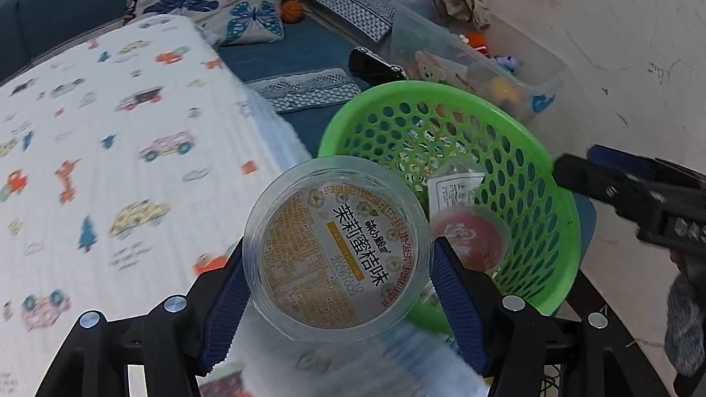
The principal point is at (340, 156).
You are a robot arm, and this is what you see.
**The camera defines the axes x right, y down, z forward. What's the position of the orange-and-white printed lid relative to it in inches?**
-0.1, 1.2, 4.2

